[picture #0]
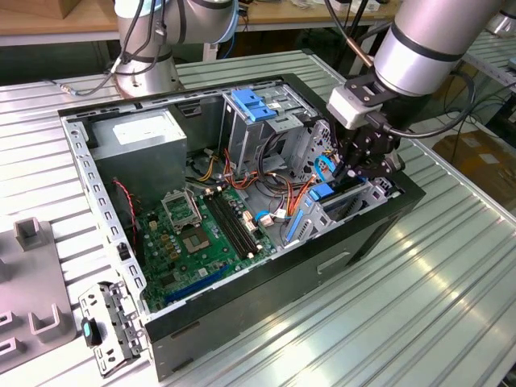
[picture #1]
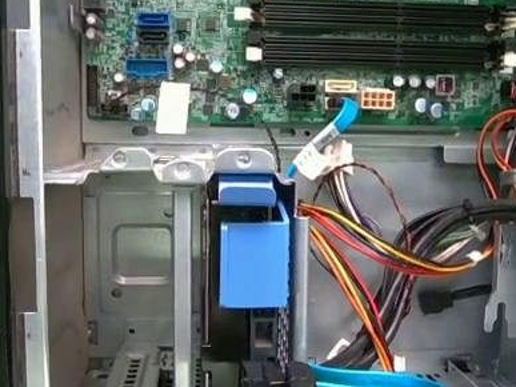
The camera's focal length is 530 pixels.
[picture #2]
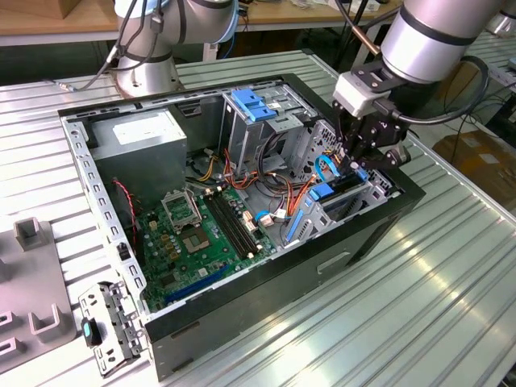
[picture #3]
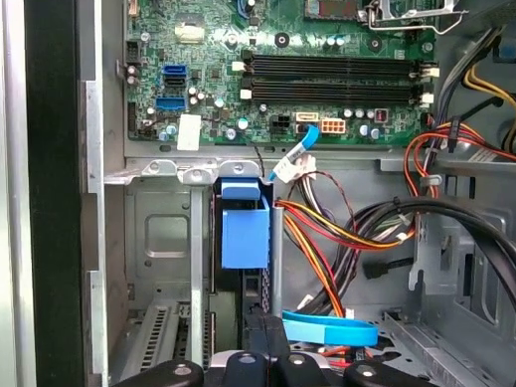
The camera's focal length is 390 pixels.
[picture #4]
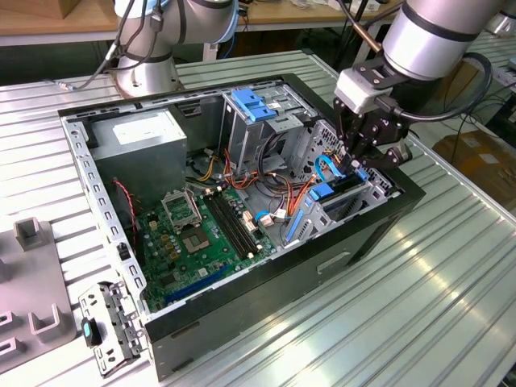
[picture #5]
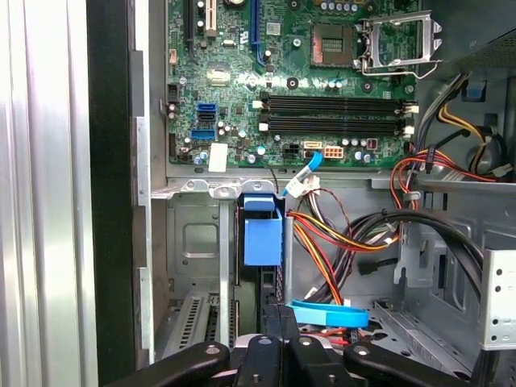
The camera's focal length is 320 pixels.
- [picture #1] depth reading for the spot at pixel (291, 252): 17.0 cm
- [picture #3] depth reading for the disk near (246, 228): 17.4 cm
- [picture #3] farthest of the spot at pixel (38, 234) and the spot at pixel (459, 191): The spot at pixel (459, 191)
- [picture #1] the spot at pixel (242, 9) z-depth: 26.6 cm
